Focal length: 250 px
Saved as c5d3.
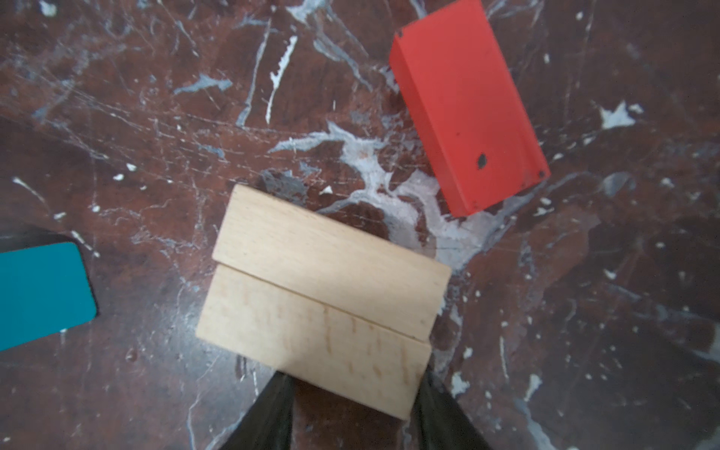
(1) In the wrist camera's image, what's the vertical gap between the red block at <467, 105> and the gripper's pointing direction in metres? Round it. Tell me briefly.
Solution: Roughly 0.08 meters up.
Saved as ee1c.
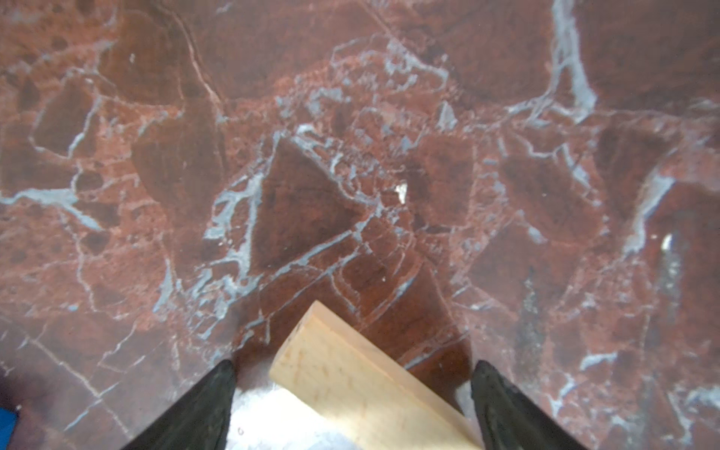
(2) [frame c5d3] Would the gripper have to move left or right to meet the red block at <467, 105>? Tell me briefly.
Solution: Right!
